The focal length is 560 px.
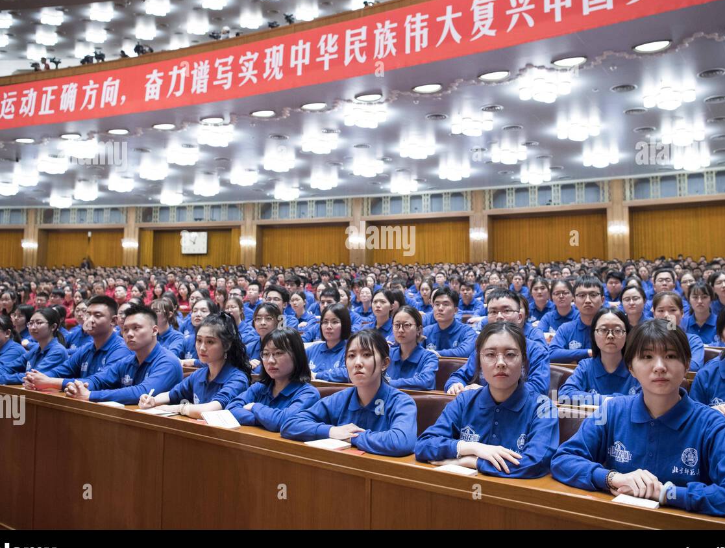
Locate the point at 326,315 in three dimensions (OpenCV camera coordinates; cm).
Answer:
(-31, 35, 476)

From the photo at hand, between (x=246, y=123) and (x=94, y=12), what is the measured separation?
28.7 ft

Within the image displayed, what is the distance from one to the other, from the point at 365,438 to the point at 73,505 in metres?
1.75

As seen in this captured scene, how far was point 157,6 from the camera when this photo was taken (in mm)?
14956

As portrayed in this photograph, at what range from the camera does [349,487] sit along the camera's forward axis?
2097 millimetres

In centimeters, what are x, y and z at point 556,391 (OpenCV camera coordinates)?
(133, 81, 378)

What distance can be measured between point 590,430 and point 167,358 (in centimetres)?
283

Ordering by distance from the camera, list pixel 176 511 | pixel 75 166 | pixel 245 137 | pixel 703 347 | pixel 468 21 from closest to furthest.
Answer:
1. pixel 176 511
2. pixel 703 347
3. pixel 468 21
4. pixel 245 137
5. pixel 75 166

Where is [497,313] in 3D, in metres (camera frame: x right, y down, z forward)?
(1.04, 0.30, 4.26)

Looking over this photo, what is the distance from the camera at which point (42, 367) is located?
4.51 metres

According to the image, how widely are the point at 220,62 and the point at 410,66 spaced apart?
3.40m

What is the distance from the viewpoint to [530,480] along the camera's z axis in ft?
6.31

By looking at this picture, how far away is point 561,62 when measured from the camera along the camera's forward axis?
22.8 ft

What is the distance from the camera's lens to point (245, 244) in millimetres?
21477

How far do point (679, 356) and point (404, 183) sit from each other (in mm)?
14787

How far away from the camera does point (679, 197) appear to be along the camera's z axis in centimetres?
1468

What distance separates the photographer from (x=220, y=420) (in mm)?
2650

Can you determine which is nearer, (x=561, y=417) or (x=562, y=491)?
(x=562, y=491)

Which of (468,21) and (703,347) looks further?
(468,21)

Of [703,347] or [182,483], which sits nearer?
[182,483]

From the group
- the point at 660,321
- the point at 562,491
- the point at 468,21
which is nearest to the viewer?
the point at 562,491

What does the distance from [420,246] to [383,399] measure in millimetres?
16723

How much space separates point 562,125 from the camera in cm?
980
